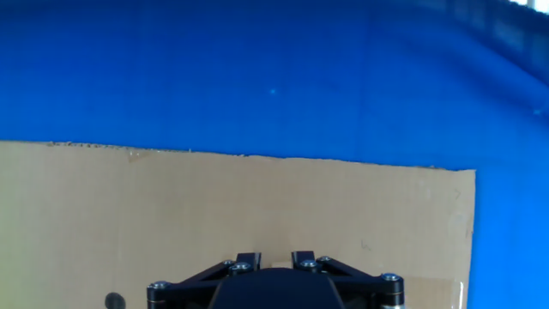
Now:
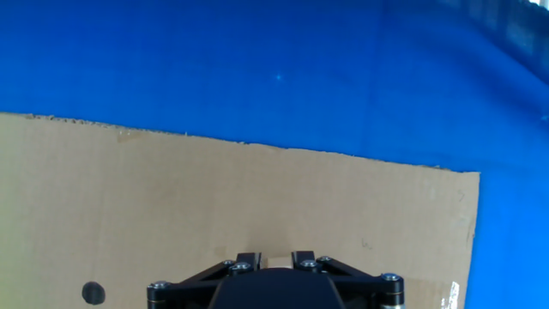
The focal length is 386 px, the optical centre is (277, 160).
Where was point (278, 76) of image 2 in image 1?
[271, 90]
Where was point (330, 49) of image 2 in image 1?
[320, 60]
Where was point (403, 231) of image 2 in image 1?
[401, 231]
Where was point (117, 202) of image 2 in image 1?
[132, 217]
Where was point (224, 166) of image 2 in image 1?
[226, 178]
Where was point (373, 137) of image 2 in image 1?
[367, 142]
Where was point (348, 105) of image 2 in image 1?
[340, 112]
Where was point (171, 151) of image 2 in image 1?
[177, 167]
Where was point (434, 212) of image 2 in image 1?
[431, 211]
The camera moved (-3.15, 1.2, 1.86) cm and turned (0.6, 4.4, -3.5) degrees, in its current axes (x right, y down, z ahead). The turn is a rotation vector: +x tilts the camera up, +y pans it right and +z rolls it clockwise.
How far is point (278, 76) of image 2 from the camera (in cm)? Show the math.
Match in image 1: (271, 90)
Lens distortion: small
Without the rotation = (271, 90) rotated by (-0.6, -4.4, 3.5) degrees = (245, 93)
Shift in x = 245 − 278 = -33 px
Pixels from centre = 245 − 277 = -32 px
Depth = (focal length × move right − pixels from centre × move ahead) ÷ shift = (386 × (-3.15) − (-32) × 1.86) ÷ (-33) = (-1215.9 − (-59.52)) ÷ (-33) = -1156.38 ÷ (-33) = 35.0 cm
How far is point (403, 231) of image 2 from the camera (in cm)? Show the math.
Match in image 1: (401, 231)
Lens distortion: small
Without the rotation = (401, 231) rotated by (-0.6, -4.4, 3.5) degrees = (365, 240)
Shift in x = 365 − 403 = -38 px
Pixels from centre = 365 − 277 = 88 px
Depth = (focal length × move right − pixels from centre × move ahead) ÷ shift = (386 × (-3.15) − 88 × 1.86) ÷ (-38) = (-1215.9 − 163.68) ÷ (-38) = -1379.58 ÷ (-38) = 36.3 cm
